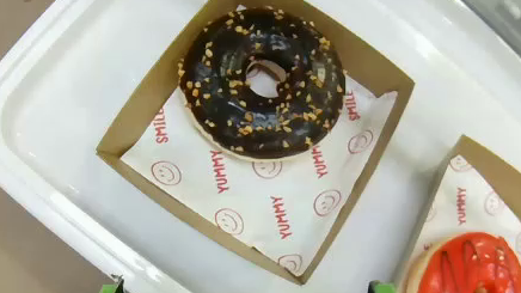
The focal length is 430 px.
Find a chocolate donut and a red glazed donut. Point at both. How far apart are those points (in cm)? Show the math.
Chocolate donut: at (253, 126), depth: about 21.9 cm
Red glazed donut: at (466, 287), depth: about 21.9 cm
Gap in the image plane: about 15.3 cm
Depth gap = 21.9 - 21.9 = 0.0 cm
Straight-line distance = sqrt(gap in the image plane^2 + depth gap^2) = sqrt(15.3^2 + 0.0^2) = 15.3 cm
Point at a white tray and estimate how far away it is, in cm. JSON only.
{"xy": [47, 104], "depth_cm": 23.5}
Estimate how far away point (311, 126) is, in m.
0.224
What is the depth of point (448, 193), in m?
0.261
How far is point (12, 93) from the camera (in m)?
0.221
